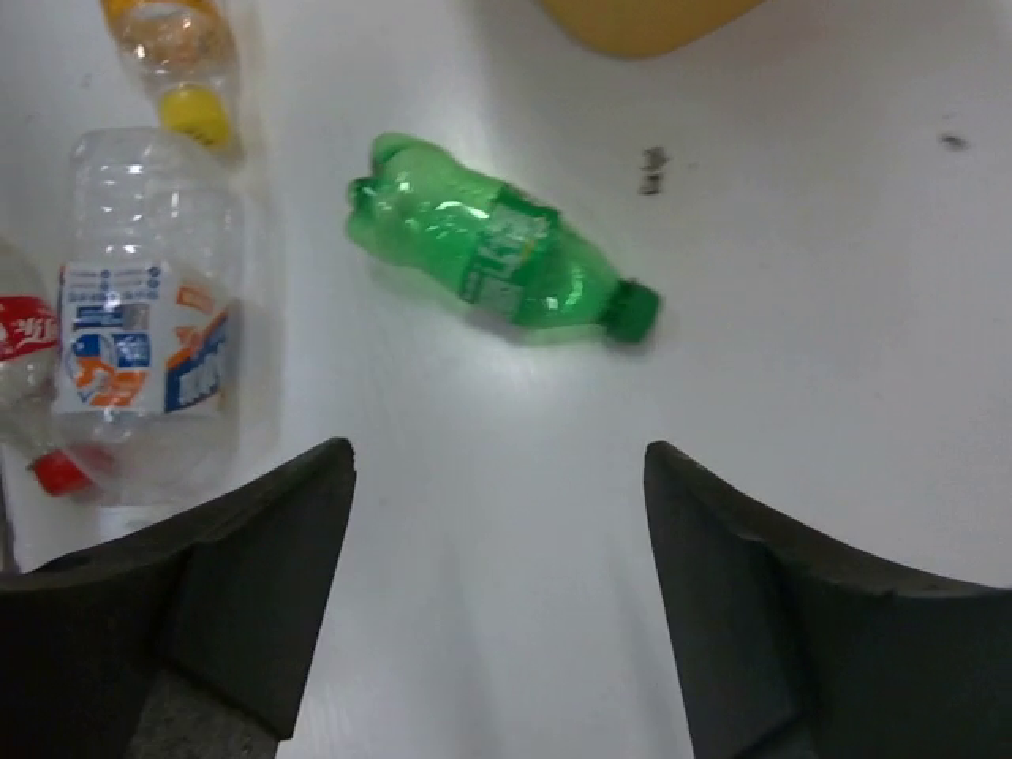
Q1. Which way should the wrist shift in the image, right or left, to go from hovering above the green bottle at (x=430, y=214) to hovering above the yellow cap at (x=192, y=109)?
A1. Left

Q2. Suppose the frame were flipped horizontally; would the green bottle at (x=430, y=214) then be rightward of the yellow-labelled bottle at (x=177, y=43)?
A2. No

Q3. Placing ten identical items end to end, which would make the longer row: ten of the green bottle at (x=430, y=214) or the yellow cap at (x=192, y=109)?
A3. The green bottle

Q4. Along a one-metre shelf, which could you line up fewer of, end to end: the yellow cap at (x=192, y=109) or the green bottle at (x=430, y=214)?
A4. The green bottle

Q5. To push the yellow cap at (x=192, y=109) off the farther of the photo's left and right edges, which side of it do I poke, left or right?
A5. Left

